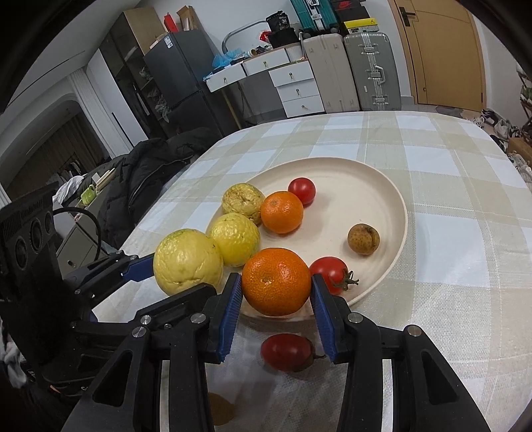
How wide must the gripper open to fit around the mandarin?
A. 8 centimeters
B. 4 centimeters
B.
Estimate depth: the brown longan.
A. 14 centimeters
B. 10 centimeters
A.
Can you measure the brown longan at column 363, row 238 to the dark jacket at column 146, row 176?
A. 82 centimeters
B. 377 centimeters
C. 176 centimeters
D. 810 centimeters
A.
